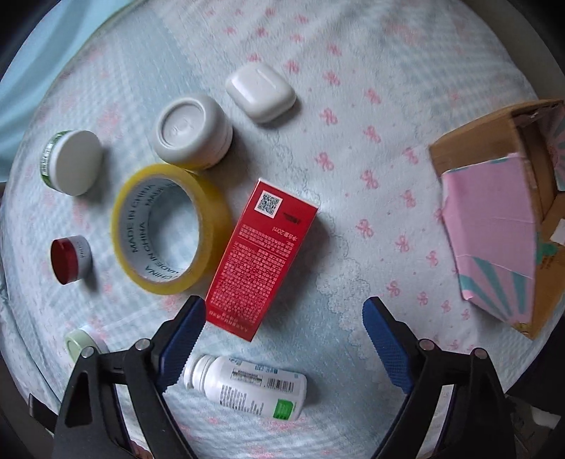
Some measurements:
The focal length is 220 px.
Query: Can you tell me if the red box @ (263, 256) is narrow enough for a gripper that opens to 7 centimeters? Reply YES or NO.
Result: YES
Query: The red box @ (263, 256) stays where it is. Does the yellow tape roll need to be moved left or right to reach it?
Result: right
Query: Where the yellow tape roll is the reference, is the white earbud case @ (260, 92) right or left of it in the photo?
Result: right
Query: The location of the grey-white jar @ (192, 131): how do I move the white pill bottle @ (247, 387) there, using the camera's left/right, up/down and forward/back? (in centimetres) Count right and down and forward as positive.
Result: -2.9, -19.3, -3.0
Query: In the photo, compared with the red box @ (263, 256), is the grey-white jar down or up?
Result: up
